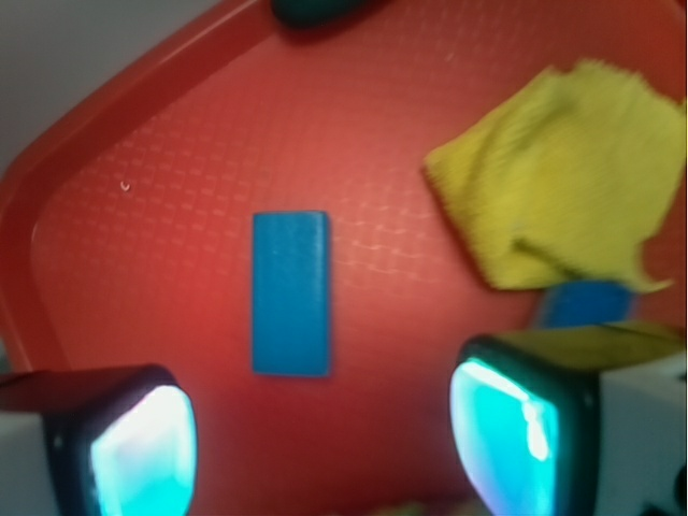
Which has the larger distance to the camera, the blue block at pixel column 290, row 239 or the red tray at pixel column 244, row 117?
The red tray
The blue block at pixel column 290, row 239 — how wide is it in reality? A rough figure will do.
3 cm
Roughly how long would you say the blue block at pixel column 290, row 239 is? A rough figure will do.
6 cm
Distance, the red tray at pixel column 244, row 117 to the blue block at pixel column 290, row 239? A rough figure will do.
6 cm
